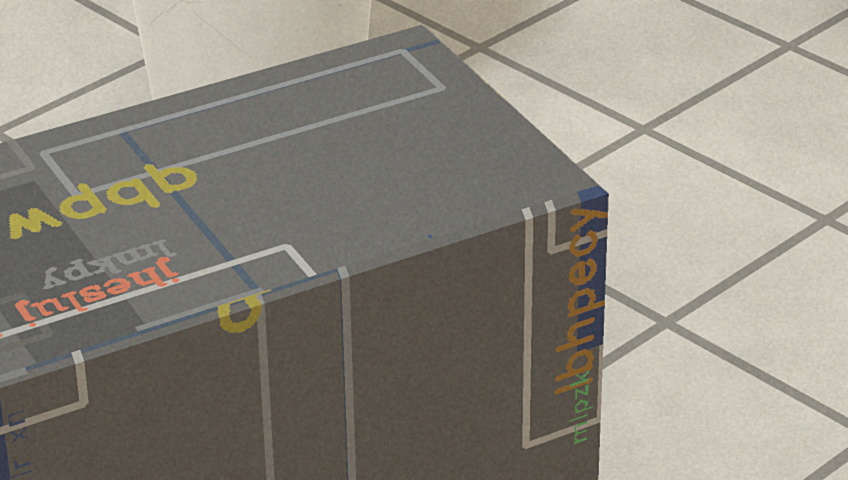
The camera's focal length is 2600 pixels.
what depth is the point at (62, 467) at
24.4 cm from the camera.
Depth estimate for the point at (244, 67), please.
56.7 cm, roughly.
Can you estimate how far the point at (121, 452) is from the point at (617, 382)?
I get 27.6 cm.
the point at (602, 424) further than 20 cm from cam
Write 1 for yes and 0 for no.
1
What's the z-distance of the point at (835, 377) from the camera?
The point at (835, 377) sits about 51.5 cm away.
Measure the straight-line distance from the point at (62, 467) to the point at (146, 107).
It's about 4.6 cm.
